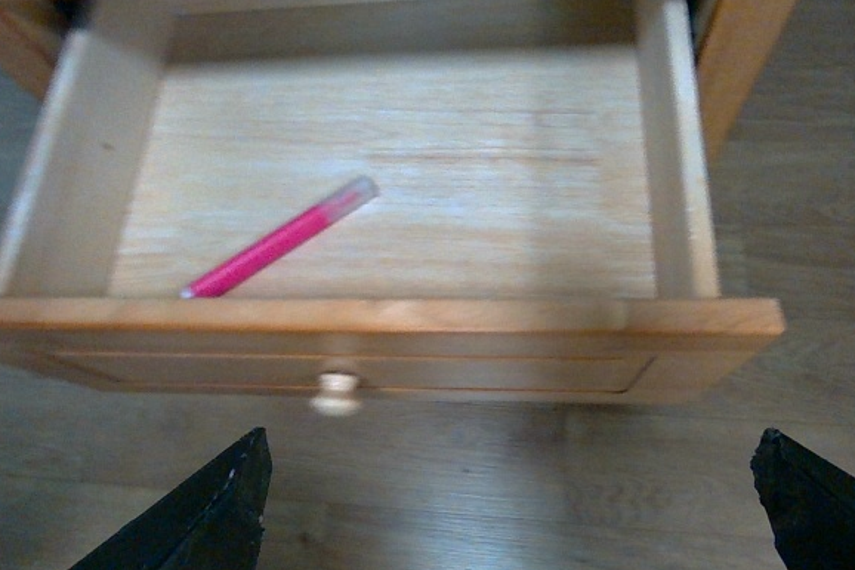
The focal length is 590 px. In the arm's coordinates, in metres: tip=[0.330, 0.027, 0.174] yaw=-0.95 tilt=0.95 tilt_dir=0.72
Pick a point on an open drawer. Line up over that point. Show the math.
Open drawer: at (423, 338)
Where the gripper would land: (530, 548)
Offset right in the picture ~ -0.036 m
Offset up in the picture ~ 0.066 m
Picture right, in the arm's axes = (cos(yaw), sin(yaw)) = (cos(-0.95), sin(-0.95)) = (0.582, -0.813)
Picture up, in the arm's axes = (-sin(yaw), cos(yaw)) = (0.813, 0.582)
Move = offset right * picture right + offset up * picture up = -0.036 * (0.582, -0.813) + 0.066 * (0.813, 0.582) = (0.033, 0.068) m
Goal = tip + move = (0.330, 0.027) + (0.033, 0.068) = (0.363, 0.095) m
Distance to move = sqrt(0.033**2 + 0.068**2) = 0.076 m
Already lined up (within 0.02 m)? 0.076 >= 0.02, so no
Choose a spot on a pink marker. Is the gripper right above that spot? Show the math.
Pink marker: at (281, 239)
Where the gripper would land: (530, 548)
Offset right in the picture ~ -0.141 m
Offset up in the picture ~ 0.164 m
Picture right, in the arm's axes = (cos(yaw), sin(yaw)) = (cos(-0.95), sin(-0.95)) = (0.582, -0.813)
Picture up, in the arm's axes = (-sin(yaw), cos(yaw)) = (0.813, 0.582)
Move = offset right * picture right + offset up * picture up = -0.141 * (0.582, -0.813) + 0.164 * (0.813, 0.582) = (0.051, 0.210) m
Goal = tip + move = (0.330, 0.027) + (0.051, 0.210) = (0.381, 0.237) m
Distance to move = sqrt(0.051**2 + 0.210**2) = 0.216 m
Lined up (within 0.02 m)? 0.216 >= 0.02, so no
